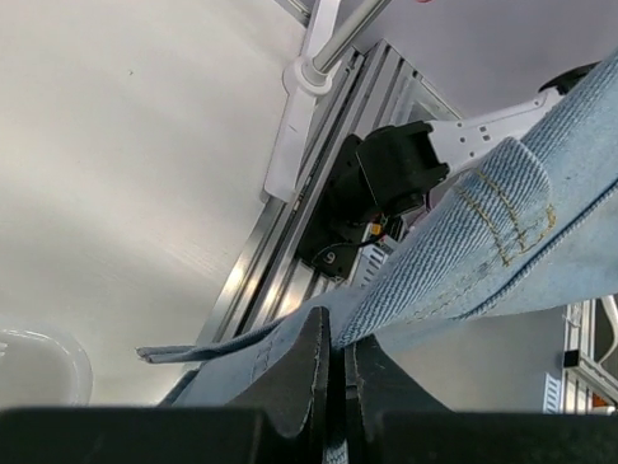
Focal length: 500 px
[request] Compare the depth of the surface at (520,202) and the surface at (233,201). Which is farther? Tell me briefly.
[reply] The surface at (233,201) is the more distant one.
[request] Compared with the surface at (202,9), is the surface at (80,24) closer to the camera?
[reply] Yes
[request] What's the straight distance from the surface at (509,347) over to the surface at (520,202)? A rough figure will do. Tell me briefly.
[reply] About 66 cm, straight-line.
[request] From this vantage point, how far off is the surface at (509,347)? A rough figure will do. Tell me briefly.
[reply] 71 cm.
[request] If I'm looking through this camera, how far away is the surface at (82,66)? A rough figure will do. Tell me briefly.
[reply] The depth is 50 cm.
